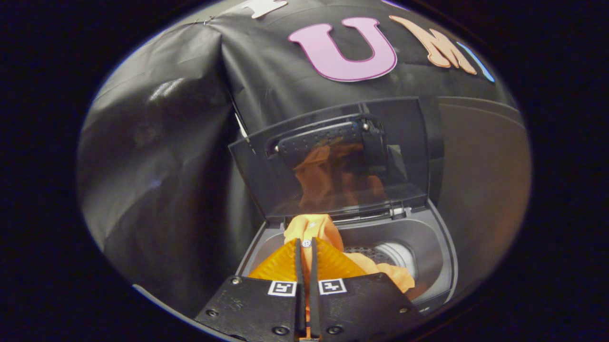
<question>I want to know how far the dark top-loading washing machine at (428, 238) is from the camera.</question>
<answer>Roughly 19.0 cm.</answer>
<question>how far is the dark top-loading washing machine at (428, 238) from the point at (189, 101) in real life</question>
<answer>Roughly 63.7 cm.</answer>
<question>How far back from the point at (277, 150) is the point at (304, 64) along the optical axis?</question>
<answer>Roughly 10.0 cm.</answer>
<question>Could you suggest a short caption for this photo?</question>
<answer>Gripper reaching into an open-topped machine</answer>
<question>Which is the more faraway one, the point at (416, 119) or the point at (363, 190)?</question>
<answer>The point at (363, 190).</answer>
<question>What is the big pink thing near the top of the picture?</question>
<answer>It's a cut-out of the letter U.</answer>
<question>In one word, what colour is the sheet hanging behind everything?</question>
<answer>Black</answer>
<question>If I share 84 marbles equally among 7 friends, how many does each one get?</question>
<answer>Each friend gets 12 marbles.</answer>
